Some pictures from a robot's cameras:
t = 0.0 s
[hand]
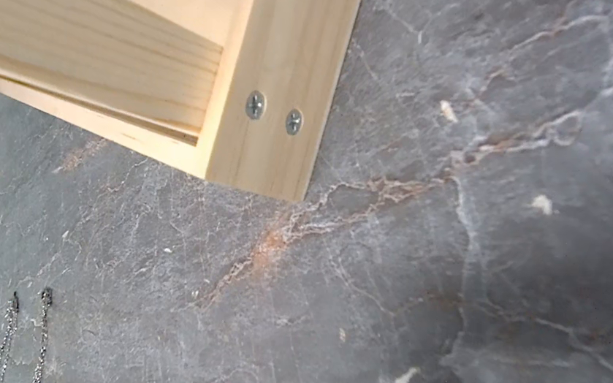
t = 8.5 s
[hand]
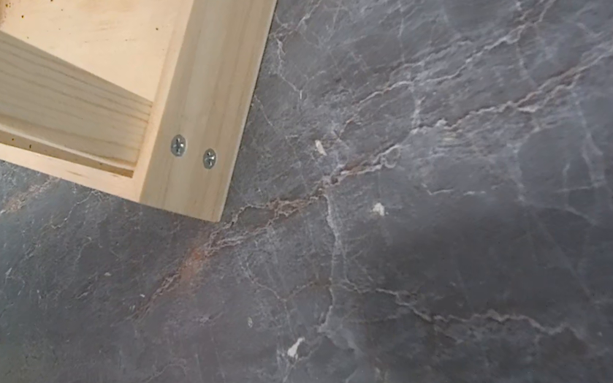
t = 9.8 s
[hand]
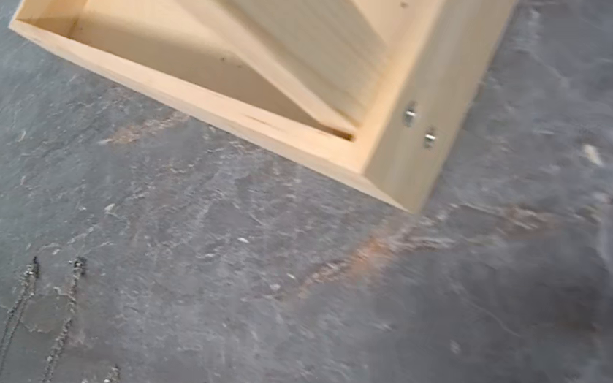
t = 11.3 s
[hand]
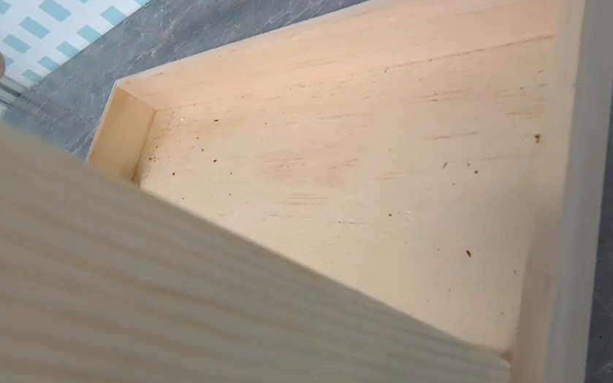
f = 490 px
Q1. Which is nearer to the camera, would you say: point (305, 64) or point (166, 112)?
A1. Should be point (305, 64).

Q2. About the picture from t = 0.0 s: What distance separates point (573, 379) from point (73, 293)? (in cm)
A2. Estimated: 21.6 cm.

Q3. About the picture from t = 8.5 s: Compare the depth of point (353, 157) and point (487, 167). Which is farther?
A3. Farther: point (353, 157)

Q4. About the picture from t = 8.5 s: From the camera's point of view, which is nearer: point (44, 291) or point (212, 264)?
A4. Should be point (212, 264).

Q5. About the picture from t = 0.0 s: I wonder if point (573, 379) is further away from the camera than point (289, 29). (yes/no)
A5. No

